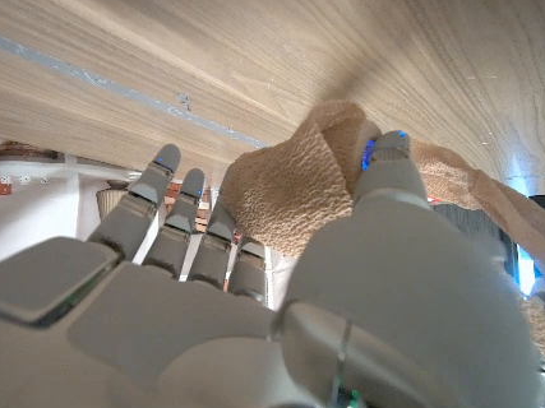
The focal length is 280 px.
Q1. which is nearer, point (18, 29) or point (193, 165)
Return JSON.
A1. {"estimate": "point (18, 29)"}

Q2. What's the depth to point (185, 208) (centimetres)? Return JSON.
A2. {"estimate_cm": 14.4}

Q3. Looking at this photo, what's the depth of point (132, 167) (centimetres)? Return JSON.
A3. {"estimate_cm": 50.9}

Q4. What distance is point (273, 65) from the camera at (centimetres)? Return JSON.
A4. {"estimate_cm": 25.4}

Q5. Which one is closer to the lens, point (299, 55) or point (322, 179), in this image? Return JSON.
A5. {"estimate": "point (322, 179)"}

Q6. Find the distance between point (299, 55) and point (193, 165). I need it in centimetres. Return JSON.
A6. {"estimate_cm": 31.2}

